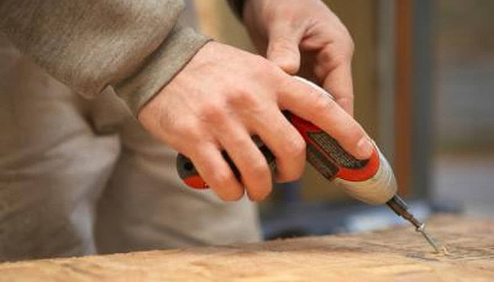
Where along the depth axis is the cordless screwdriver, counting from the camera? 1.050 m.
Compute the depth of point [194, 114] in camera coordinates. 1.008 m.
So how far away from us is point [247, 71] in this picture? 1.011 m.
Work out how far point [167, 238] is from the camera's viewpoint. 1.371 m.
what is distance between the cordless screwdriver at pixel [332, 168] and point [124, 177] 0.374 m.
If I'm looking through this camera, how far away is point [124, 177]? 1.371 m.
Could you work out the distance between point [194, 114] and point [167, 238]? 0.384 m.
